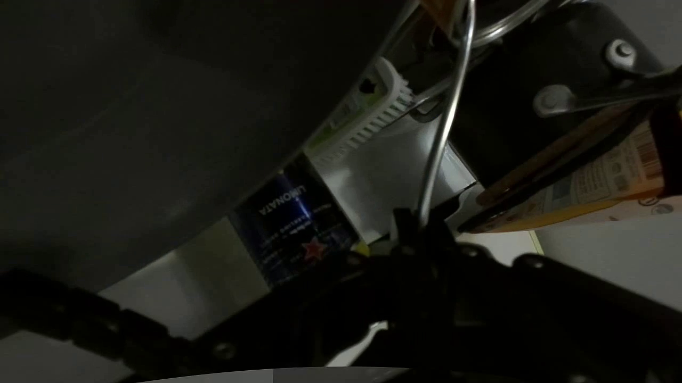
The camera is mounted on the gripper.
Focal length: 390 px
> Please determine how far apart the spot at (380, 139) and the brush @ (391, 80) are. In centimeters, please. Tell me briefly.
Straight-line distance, the spot at (380, 139) to the brush @ (391, 80): 22.8 cm.
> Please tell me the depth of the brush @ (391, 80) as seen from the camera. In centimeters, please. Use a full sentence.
The z-distance from the camera to the brush @ (391, 80) is 21.6 cm.
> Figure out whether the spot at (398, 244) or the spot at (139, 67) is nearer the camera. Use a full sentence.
When the spot at (139, 67) and the spot at (398, 244) are compared by distance to the camera, the closer is the spot at (139, 67).
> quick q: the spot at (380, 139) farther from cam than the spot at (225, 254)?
yes
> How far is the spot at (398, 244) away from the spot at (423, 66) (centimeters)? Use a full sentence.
The distance from the spot at (398, 244) to the spot at (423, 66) is 25.8 cm.
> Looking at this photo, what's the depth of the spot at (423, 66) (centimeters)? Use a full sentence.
From the lens, the spot at (423, 66) is about 35.1 cm away.
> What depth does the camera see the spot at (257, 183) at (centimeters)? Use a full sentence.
The depth of the spot at (257, 183) is 13.4 cm.
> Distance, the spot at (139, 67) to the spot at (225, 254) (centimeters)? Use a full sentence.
Between the spot at (139, 67) and the spot at (225, 254), the distance is 17.4 cm.
